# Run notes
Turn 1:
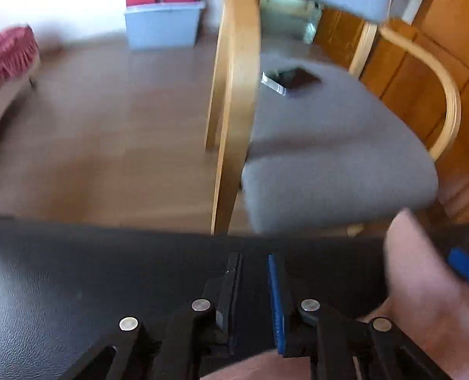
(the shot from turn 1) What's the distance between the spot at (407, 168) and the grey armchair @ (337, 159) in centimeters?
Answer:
17.8
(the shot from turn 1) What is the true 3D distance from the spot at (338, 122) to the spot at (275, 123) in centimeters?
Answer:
13.8
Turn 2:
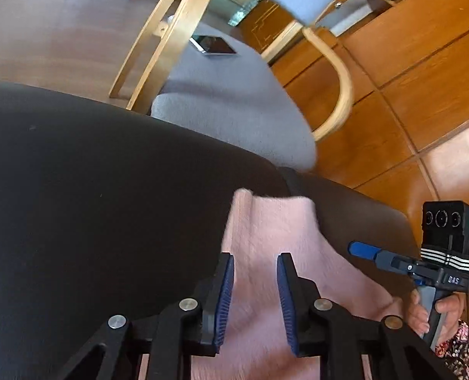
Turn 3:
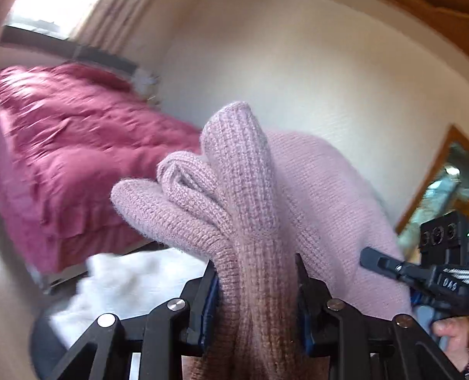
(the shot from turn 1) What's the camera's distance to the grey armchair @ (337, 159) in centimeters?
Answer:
35.0
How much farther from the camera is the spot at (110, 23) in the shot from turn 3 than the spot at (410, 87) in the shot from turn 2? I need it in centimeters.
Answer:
122.7
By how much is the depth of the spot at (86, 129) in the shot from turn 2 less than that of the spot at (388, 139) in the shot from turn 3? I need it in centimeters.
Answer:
208.8
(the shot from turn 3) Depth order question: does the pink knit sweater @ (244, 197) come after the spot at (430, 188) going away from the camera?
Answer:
nope
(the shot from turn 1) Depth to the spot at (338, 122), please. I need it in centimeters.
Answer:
40.8
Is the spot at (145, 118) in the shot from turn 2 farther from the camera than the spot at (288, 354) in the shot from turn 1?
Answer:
yep
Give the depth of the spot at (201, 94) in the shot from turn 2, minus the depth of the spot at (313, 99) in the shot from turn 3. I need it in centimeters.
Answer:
-210.2
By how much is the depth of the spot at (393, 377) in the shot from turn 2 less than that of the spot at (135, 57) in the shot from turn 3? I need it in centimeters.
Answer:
263.6
